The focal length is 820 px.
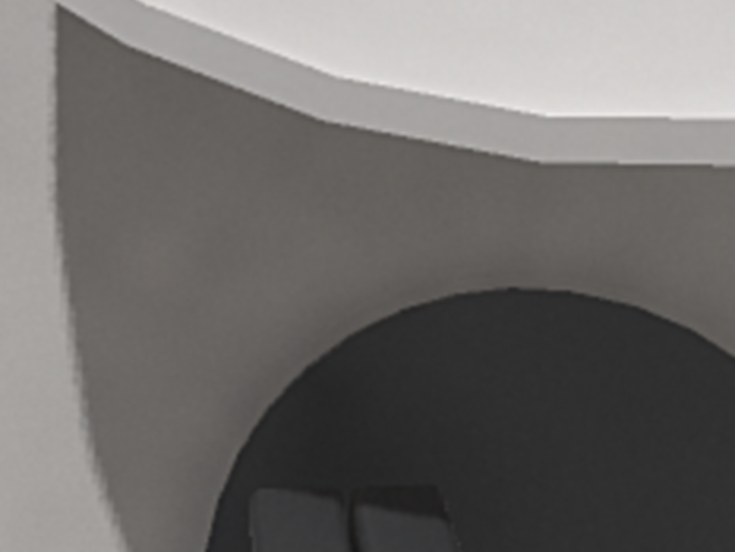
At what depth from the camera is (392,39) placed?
0.305 feet

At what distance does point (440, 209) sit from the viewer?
0.126 m

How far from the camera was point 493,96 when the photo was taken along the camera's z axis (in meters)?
0.080

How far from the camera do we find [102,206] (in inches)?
4.82

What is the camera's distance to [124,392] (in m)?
0.124
